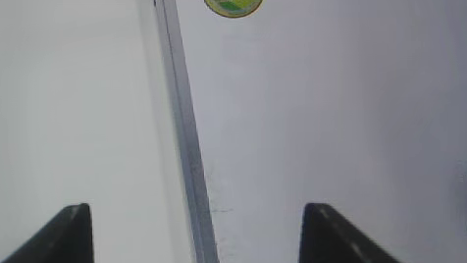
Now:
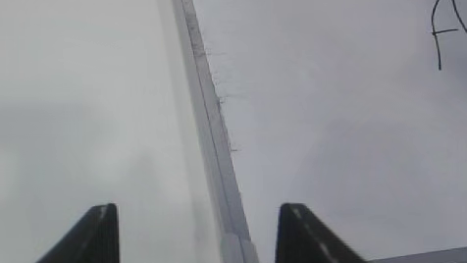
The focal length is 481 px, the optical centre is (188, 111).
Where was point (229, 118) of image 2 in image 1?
out of view
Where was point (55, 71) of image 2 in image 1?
hidden
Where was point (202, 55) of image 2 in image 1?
[206, 213]
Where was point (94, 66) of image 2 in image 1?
hidden
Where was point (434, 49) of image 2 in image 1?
out of view
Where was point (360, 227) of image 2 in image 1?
out of view
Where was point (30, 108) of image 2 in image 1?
out of view
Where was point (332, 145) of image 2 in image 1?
out of view
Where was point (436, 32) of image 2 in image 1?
out of view
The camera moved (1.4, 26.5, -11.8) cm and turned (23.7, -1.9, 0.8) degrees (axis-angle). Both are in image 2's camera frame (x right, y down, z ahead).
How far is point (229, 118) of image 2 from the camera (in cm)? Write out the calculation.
Same point in image 1: out of view, so can't triangulate
Depth: about 37.9 cm
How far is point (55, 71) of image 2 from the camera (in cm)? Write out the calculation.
Same point in image 1: hidden, so can't triangulate
Depth: about 41.0 cm
